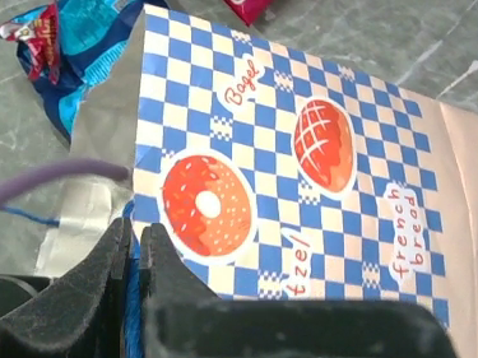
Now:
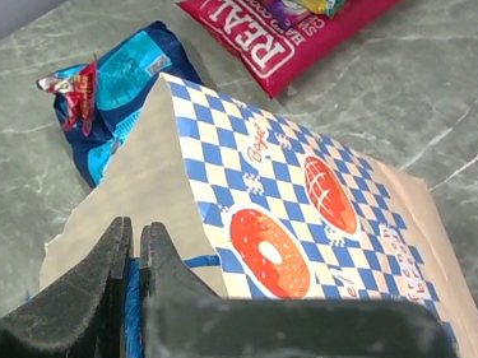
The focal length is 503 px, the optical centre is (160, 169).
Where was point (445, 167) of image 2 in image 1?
[435, 84]
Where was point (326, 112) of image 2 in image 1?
[308, 35]
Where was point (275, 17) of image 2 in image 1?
out of view
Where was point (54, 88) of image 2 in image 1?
[14, 36]
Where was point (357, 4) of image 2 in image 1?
out of view
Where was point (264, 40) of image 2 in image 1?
out of view
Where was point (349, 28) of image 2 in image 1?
out of view
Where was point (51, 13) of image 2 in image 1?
out of view
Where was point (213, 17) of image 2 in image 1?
out of view
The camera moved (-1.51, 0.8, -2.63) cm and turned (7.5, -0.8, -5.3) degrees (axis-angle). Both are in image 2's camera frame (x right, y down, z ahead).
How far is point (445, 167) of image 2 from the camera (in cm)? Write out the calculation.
Same point in image 1: (435, 84)
Lens distortion: small
With the camera's turn undone = (435, 84) rotated by (-7.5, 0.8, 5.3) degrees = (445, 176)
Shift in y = 176 − 167 = 9 px, too small to triangulate
Depth by eye ≈ 50.8 cm
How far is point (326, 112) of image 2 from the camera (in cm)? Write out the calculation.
Same point in image 1: (308, 35)
Lens distortion: small
With the camera's turn undone = (308, 35) rotated by (-7.5, 0.8, 5.3) degrees = (321, 117)
Shift in x = 321 − 326 = -5 px, too small to triangulate
Depth by eye ≈ 56.3 cm
